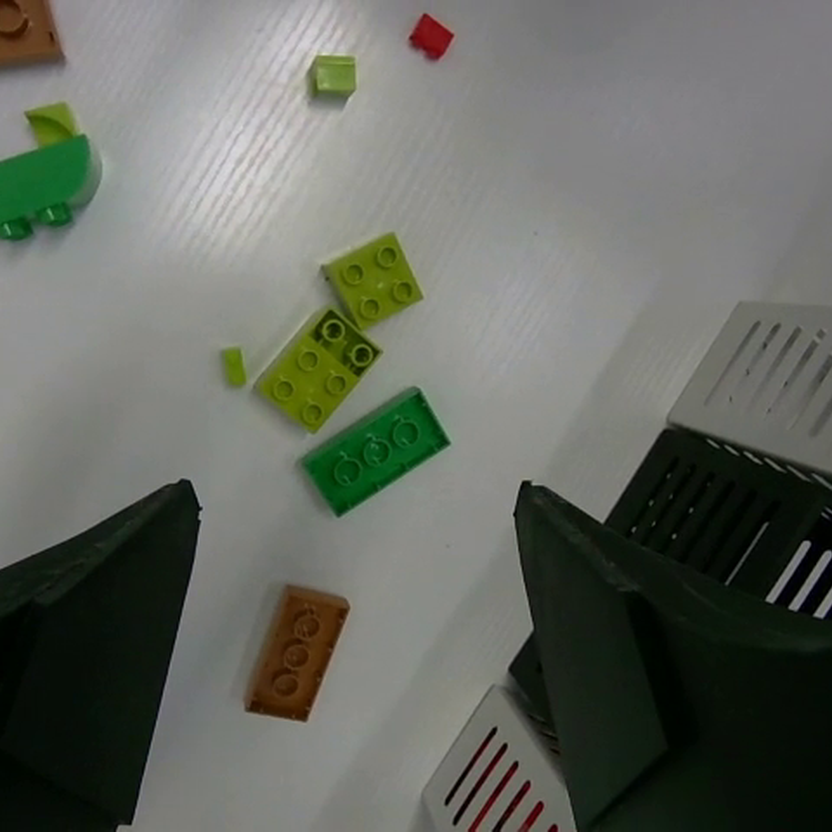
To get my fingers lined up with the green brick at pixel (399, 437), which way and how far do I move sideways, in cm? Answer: 1.5 centimeters to the right
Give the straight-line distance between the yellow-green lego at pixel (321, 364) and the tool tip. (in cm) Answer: 14.8 centimeters
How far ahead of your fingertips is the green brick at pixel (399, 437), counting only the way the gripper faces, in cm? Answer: 11.5 centimeters
